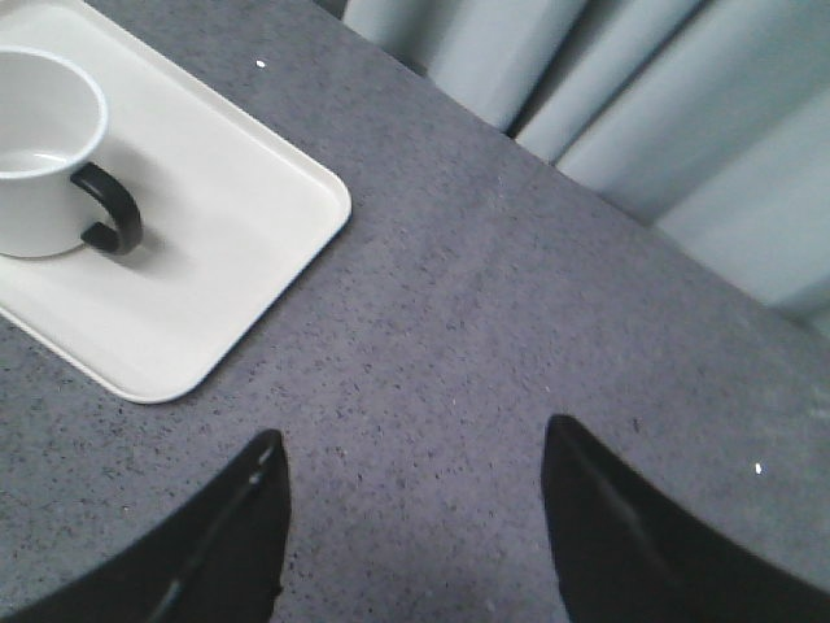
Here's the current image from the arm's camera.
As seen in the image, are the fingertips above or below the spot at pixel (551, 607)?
Above
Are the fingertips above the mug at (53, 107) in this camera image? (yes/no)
No
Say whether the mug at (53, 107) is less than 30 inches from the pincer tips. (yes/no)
Yes
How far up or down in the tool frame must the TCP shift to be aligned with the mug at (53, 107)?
Up by 1.6 inches
